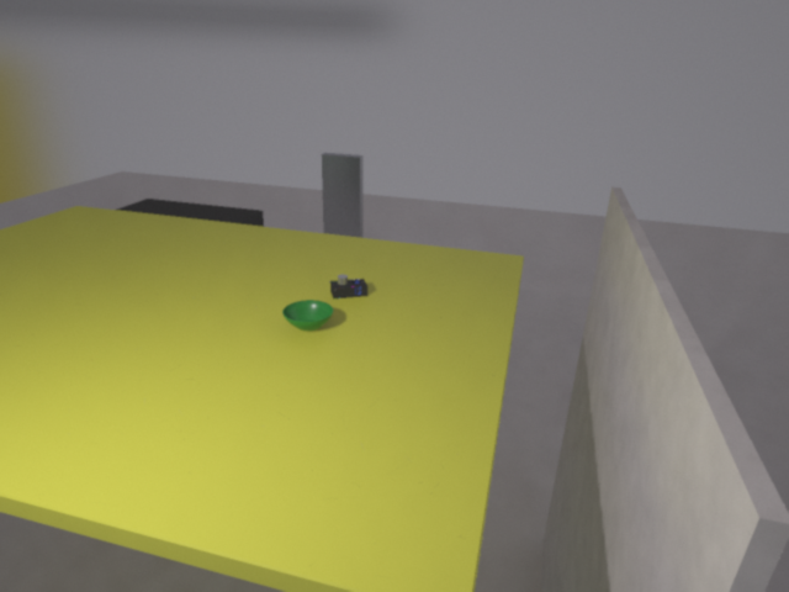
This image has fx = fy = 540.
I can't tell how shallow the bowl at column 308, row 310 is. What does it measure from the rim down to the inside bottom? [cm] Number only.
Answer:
2.9
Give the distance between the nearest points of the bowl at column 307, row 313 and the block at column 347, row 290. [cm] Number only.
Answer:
7.9
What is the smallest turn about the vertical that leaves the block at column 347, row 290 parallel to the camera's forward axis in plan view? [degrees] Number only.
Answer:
74
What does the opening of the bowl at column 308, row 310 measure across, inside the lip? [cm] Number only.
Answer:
8.6
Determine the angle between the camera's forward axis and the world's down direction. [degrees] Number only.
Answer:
66
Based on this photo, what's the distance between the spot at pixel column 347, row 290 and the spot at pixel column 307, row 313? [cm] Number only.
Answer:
11.7
